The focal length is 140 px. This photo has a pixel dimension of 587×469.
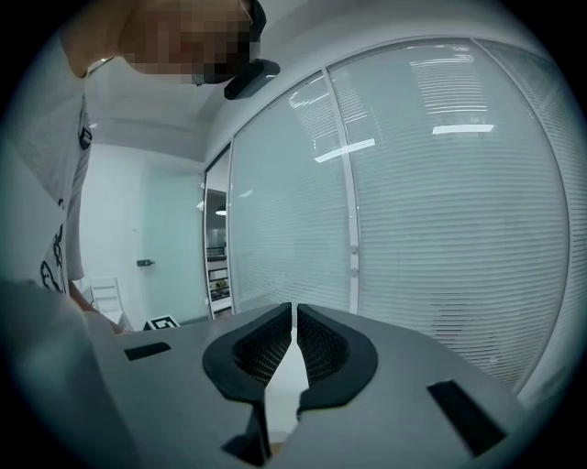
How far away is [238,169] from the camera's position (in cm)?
117.3

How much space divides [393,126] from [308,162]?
0.458 meters

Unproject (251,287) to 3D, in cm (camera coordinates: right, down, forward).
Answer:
(-33.2, 43.0, 102.6)

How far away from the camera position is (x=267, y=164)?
92.4 cm

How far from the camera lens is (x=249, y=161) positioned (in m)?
1.062

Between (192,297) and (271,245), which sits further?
(192,297)

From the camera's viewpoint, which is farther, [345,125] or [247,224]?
[247,224]

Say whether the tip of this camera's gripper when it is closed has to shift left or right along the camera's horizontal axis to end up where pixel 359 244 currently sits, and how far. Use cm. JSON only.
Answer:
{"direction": "right", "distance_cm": 28.2}

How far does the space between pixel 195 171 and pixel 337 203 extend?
2.223 meters

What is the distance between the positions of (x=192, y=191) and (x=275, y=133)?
63.65 inches

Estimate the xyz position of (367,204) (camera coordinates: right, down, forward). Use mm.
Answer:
(308, -119, 531)

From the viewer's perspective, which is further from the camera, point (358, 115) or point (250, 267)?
point (250, 267)

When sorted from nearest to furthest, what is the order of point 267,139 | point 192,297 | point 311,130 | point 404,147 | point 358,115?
point 404,147
point 358,115
point 311,130
point 267,139
point 192,297

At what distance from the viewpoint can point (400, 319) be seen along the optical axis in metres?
0.421

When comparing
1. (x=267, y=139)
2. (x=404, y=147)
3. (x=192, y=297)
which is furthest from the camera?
(x=192, y=297)

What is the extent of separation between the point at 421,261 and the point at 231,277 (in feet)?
4.593

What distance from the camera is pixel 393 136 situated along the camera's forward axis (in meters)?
0.444

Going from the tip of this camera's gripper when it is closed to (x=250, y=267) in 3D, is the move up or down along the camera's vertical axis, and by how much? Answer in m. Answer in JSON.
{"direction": "down", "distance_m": 0.220}

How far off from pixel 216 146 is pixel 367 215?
2.028 m

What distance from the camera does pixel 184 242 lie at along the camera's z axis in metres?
1.631

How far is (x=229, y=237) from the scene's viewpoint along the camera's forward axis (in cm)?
124.0

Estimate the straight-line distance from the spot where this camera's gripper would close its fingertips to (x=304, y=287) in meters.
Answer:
0.669

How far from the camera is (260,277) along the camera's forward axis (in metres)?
0.959

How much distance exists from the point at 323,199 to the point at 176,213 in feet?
6.516

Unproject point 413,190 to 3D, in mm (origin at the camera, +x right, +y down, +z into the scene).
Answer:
(454, -160, 416)

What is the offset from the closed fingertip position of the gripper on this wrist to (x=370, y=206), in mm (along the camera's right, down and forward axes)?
(324, -163, 418)

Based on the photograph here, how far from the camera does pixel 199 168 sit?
180.7 centimetres
